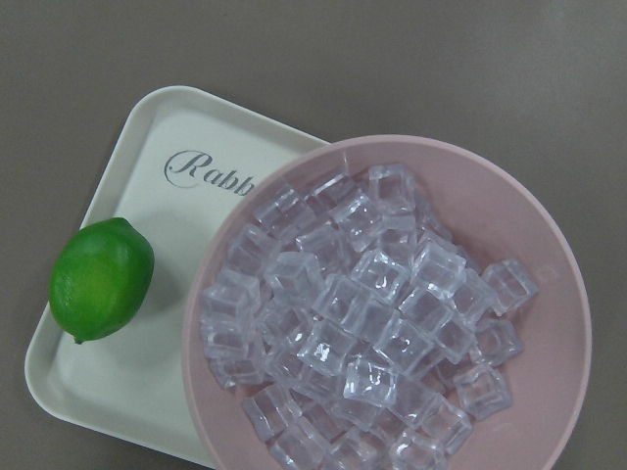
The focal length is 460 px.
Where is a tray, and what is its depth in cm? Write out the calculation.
Location: (192, 151)
Edges: (110, 435), (226, 101)
Apparent size = sqrt((226 - 110)^2 + (435 - 101)^2) = 354 px
Real size ≈ 22.2 cm
Depth = focal length * real size / apparent size = 460 * 22.2 / 354 = 28.8 cm
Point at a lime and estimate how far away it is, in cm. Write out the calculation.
Location: (101, 278)
Edges: (58, 322), (143, 237)
Apparent size = sqrt((143 - 58)^2 + (322 - 237)^2) = 120 px
Real size ≈ 6.4 cm
Depth = focal length * real size / apparent size = 460 * 6.4 / 120 = 24.5 cm
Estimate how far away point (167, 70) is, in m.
0.303
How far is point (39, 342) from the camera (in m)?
0.277
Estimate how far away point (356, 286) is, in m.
0.243
